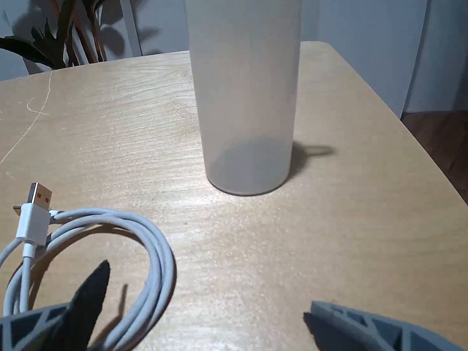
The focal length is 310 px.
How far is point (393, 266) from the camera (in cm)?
13.2
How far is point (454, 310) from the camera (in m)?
0.113
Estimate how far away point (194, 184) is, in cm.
18.8
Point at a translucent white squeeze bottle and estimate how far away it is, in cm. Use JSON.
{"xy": [242, 78], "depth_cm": 12.7}
